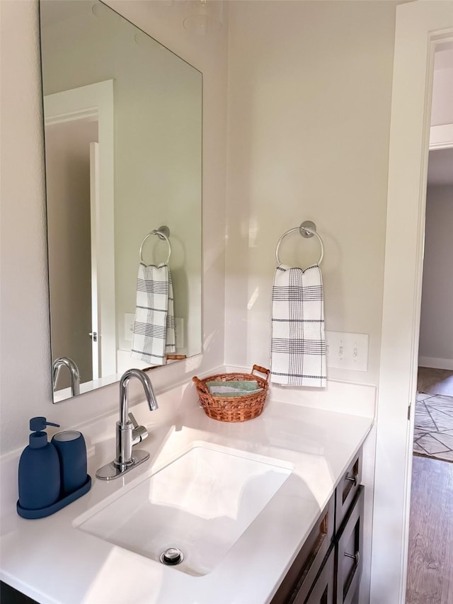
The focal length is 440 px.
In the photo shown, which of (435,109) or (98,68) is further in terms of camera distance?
(435,109)

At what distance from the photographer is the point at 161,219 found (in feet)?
4.45

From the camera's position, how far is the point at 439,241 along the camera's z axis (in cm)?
569

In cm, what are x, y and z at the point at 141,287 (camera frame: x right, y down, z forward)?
(-25, -4, 129)

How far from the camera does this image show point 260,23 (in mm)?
1558

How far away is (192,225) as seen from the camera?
1.50 metres

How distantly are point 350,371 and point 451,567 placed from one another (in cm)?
126

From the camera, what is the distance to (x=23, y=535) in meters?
0.82

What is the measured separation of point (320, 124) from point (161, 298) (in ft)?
2.60

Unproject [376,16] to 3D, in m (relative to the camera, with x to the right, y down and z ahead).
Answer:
(0.47, -0.89, 1.38)

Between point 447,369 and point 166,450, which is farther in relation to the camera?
point 447,369

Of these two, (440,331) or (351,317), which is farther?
(440,331)

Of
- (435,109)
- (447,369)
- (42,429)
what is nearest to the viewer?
(42,429)

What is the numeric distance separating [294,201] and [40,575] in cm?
127

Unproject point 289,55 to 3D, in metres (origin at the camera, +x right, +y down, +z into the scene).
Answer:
(0.22, -0.85, 1.52)

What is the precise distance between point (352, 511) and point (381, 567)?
1.18 feet

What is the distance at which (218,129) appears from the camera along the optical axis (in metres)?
1.60

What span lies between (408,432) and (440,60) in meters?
1.76

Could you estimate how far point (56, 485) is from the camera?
898mm

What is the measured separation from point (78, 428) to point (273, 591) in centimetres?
58

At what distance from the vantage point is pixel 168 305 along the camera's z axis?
1.42 meters

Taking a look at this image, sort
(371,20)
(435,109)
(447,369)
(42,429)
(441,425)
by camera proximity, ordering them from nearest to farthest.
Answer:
(42,429)
(371,20)
(435,109)
(441,425)
(447,369)

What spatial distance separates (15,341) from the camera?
0.91 meters
